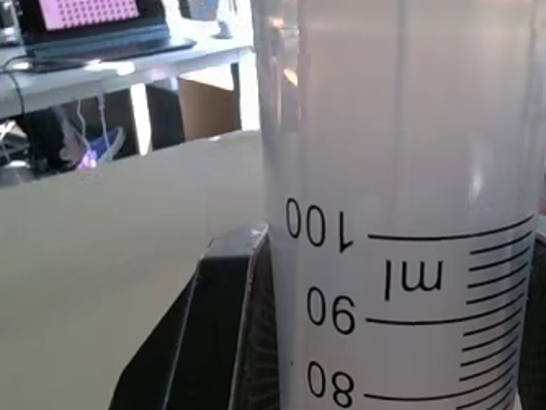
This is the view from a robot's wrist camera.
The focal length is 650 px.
Q1. Need depth of pixel <349, 90> from the camera.
A1. ~66 millimetres.

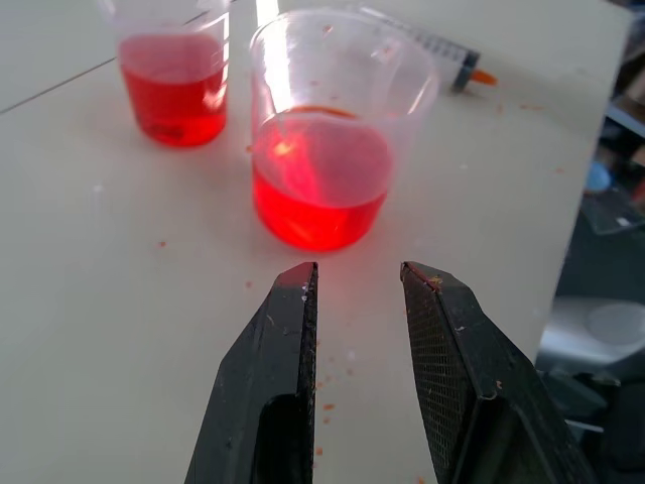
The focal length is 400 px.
Q2. Need depth of pixel <379, 194> from the camera.
A2. ~229 millimetres.

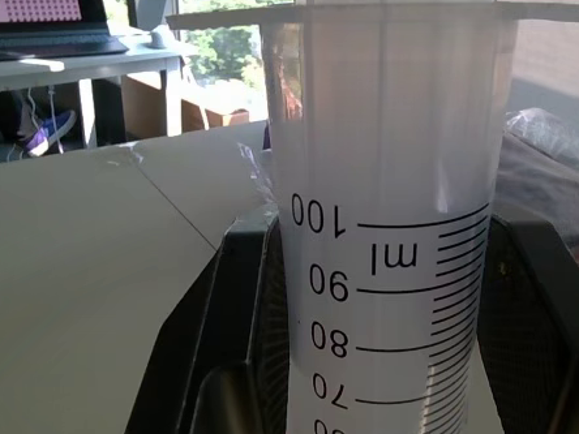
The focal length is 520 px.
Q3. Need depth of pixel <377, 391> from the camera.
A3. ~80 millimetres.

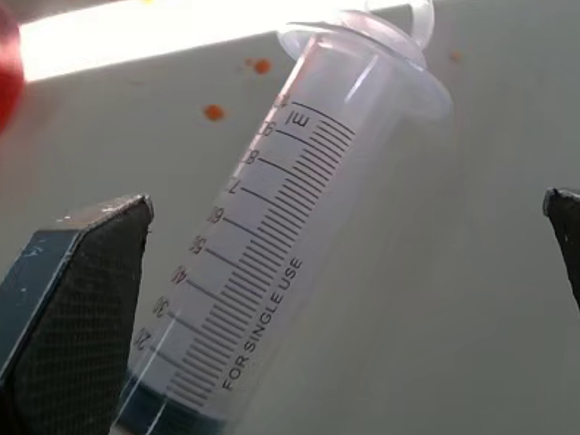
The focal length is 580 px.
Q4. Need depth of pixel <129, 2> from the camera.
A4. ~241 millimetres.

